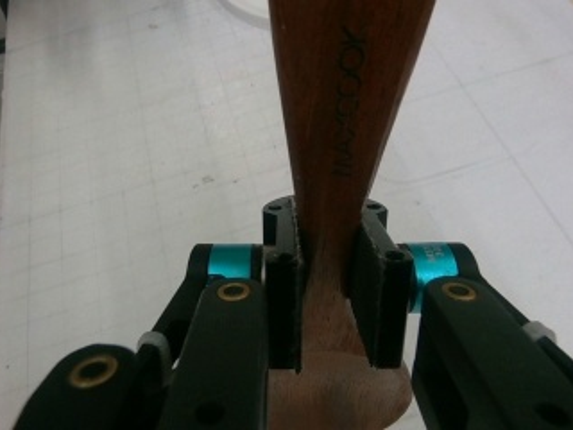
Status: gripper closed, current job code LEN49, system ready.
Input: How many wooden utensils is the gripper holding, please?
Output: Just one.
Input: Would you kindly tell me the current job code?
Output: The current job code is LEN49.
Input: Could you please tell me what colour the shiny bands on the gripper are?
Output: The shiny bands on the gripper are teal blue.
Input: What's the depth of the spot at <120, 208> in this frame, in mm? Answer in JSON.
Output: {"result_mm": 277}
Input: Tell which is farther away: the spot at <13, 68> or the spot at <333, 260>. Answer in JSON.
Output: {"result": "spot at <13, 68>"}
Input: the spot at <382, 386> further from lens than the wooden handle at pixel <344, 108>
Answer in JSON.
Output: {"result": true}
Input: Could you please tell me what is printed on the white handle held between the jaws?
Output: The handle held between the jaws is actually brown wood rather than white, and the dark lettering on it appears to read "MAXCOOK".
